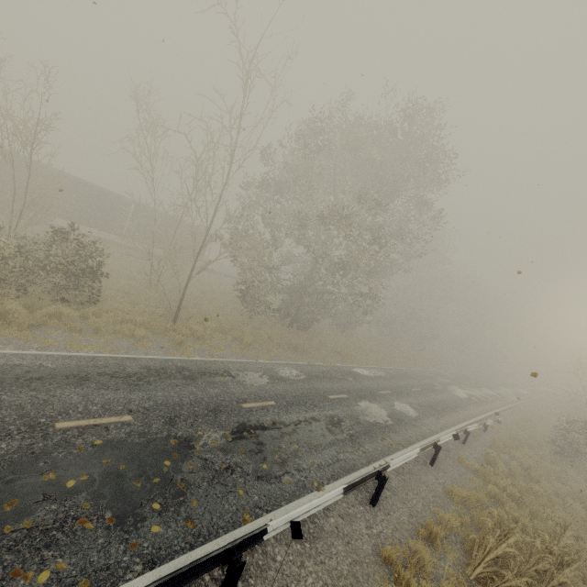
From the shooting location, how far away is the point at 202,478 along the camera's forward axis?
6.48 metres

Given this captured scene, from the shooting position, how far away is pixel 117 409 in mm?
7469

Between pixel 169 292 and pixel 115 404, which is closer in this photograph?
pixel 115 404

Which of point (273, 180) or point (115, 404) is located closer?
point (115, 404)

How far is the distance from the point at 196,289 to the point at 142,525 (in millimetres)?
22084

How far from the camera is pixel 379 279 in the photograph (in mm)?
24641

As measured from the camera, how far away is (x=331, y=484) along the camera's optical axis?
26.3 ft

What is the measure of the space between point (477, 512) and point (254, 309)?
1599cm

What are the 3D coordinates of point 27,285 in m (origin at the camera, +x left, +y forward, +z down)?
(12.19, 13.43, -0.36)

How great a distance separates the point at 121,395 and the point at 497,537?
9.99 metres

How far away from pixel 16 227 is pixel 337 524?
56.7ft

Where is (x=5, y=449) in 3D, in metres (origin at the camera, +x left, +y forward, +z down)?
(5.24, 5.34, 2.85)

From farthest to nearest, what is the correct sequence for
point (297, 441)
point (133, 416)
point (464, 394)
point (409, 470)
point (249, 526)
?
point (464, 394)
point (409, 470)
point (297, 441)
point (133, 416)
point (249, 526)

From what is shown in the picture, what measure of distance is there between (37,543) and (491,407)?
1221 inches

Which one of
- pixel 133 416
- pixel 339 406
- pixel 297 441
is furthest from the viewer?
pixel 339 406

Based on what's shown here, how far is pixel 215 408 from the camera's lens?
9188 mm

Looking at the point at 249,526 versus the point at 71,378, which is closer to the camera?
the point at 249,526

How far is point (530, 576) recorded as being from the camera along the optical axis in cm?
730

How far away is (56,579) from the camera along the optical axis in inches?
157

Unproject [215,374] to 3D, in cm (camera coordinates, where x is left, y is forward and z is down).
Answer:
(307, 1151, 318)

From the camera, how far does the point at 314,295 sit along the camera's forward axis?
83.0ft
